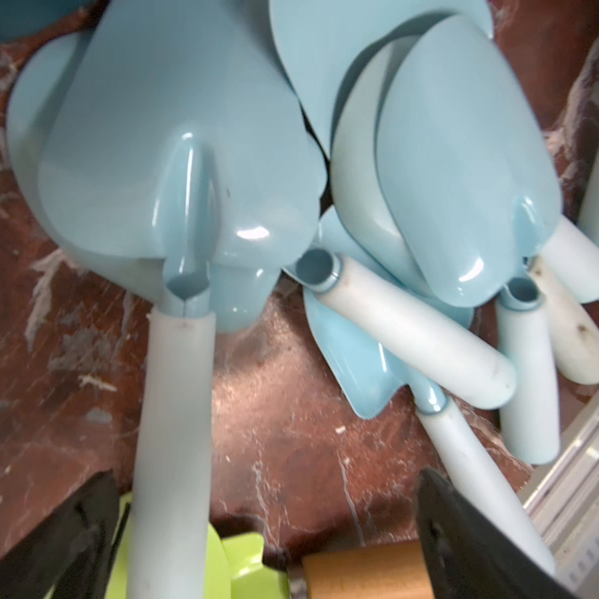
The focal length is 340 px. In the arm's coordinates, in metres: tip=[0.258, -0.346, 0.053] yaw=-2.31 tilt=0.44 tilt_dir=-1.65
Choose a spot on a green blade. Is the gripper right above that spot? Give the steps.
Green blade: at (221, 565)
Where the gripper would land: (227, 411)
Error right in the image: about -0.006 m
Error up in the image: about -0.060 m
Image right, in the arm's axes = (cos(yaw), sin(yaw)) = (cos(-2.31), sin(-2.31)) = (-0.674, -0.739)
Image up, in the arm's axes = (-sin(yaw), cos(yaw)) = (0.739, -0.674)
Move = error right * image right + error up * image up = -0.006 * (-0.674, -0.739) + (-0.060) * (0.739, -0.674) = (-0.040, 0.045) m
Target = tip + move = (0.258, -0.346) + (-0.040, 0.045) = (0.218, -0.301) m
Distance to move = sqrt((-0.040)^2 + 0.045^2) = 0.060 m
Lined up (within 0.02 m)? 0.060 >= 0.02, so no
